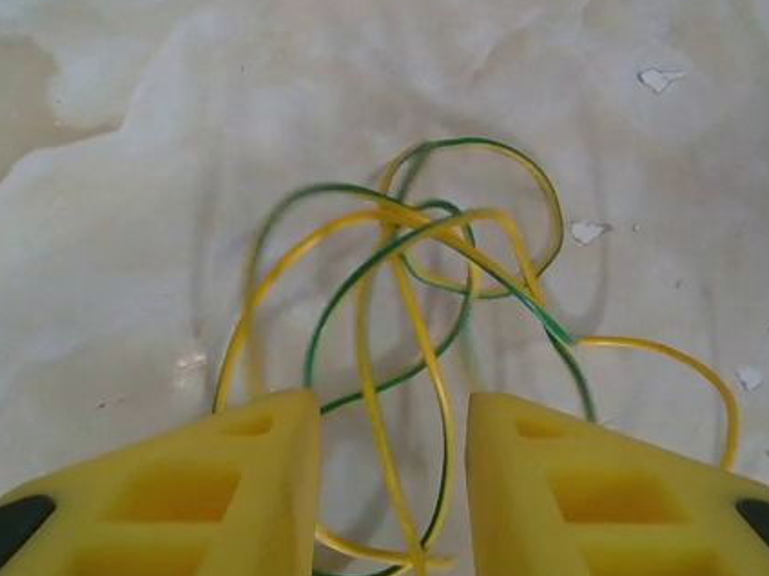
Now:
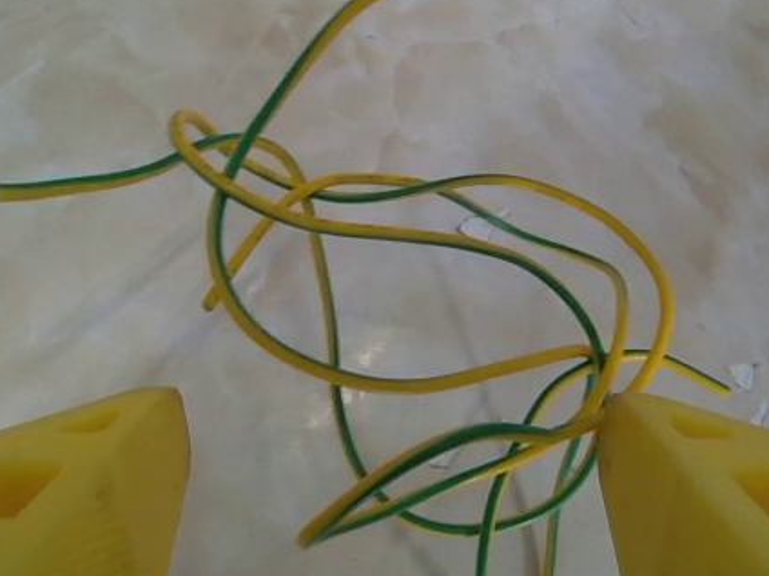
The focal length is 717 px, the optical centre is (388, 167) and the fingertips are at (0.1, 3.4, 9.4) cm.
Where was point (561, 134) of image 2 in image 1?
[746, 24]
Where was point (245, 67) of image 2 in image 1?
out of view
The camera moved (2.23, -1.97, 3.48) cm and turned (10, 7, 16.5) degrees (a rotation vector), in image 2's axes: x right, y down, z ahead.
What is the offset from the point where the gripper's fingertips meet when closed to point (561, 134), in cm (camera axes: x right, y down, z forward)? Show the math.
In image 1: (746, 24)
Lens distortion: small
Corrected for the turn = (746, 24) rotated by (-10, -7, -16.5) degrees = (602, 77)
Shift in y = 77 - 134 = -57 px
Pixels from centre = 77 - 167 = -90 px
Depth = (focal length * move down - pixels from centre * move ahead) / shift = (717 * (-1.97) - (-90) * 3.48) / (-57) = (-1412.49 - (-313.2)) / (-57) = -1099.29 / (-57) = 19.3 cm
Right of the camera = (x - centre x) * depth / focal length = (561 - 388) * 19.3 / 717 = 4.7 cm
Down from the camera = (y - centre y) * depth / focal length = (134 - 167) * 19.3 / 717 = -0.9 cm
From the fingertips = (right, down, depth) - fingertips = (4.7, -0.9, 19.3) - (0.1, 3.4, 9.4) = (4.6, -4.3, 9.9) cm
Between the fingers? no
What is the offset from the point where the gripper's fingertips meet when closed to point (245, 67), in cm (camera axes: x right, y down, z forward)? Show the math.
In image 1: out of view, so can't triangulate
Depth: about 16.7 cm
Right of the camera = (x - centre x) * depth / focal length = (245 - 388) * 16.7 / 717 = -3.3 cm
Down from the camera = (y - centre y) * depth / focal length = (67 - 167) * 16.7 / 717 = -2.3 cm
From the fingertips = (right, down, depth) - fingertips = (-3.3, -2.3, 16.7) - (0.1, 3.4, 9.4) = (-3.4, -5.7, 7.3) cm
Between the fingers? no
